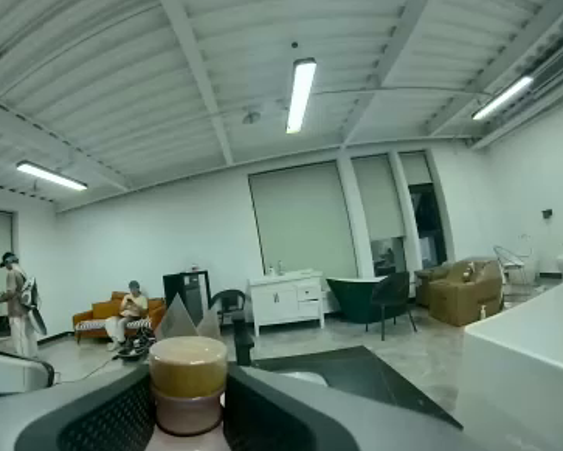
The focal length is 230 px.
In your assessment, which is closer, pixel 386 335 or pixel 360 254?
pixel 386 335

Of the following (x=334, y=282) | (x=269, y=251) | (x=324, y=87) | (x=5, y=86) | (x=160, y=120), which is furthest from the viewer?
(x=269, y=251)

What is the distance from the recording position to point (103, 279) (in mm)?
3297

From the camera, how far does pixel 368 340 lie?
2547 millimetres

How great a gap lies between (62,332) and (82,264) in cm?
149.2

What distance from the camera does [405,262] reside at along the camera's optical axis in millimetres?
4158

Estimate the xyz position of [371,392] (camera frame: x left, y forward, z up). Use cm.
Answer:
(-23.0, 47.5, -36.3)

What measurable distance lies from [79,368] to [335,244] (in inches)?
160.90

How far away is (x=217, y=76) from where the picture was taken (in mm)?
2063

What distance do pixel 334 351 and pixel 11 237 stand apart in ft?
16.144

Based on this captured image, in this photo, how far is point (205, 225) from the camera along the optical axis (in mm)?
3699

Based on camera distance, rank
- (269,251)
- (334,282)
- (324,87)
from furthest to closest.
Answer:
1. (269,251)
2. (334,282)
3. (324,87)

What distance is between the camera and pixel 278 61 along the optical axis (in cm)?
210.3

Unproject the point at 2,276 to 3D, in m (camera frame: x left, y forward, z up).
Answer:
(4.387, 1.961, -0.705)

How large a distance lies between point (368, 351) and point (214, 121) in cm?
256.0

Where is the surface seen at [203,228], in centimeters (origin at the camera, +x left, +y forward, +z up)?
(124.0, 368.8, -3.4)

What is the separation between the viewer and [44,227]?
2940 millimetres

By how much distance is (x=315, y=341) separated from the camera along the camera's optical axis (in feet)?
8.697

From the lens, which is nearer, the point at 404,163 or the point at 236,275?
the point at 236,275

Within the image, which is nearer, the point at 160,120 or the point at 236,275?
the point at 160,120

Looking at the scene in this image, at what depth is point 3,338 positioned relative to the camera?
5.031ft

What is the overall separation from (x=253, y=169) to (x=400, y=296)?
282.1 cm

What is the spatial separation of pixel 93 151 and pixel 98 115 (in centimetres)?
77.8
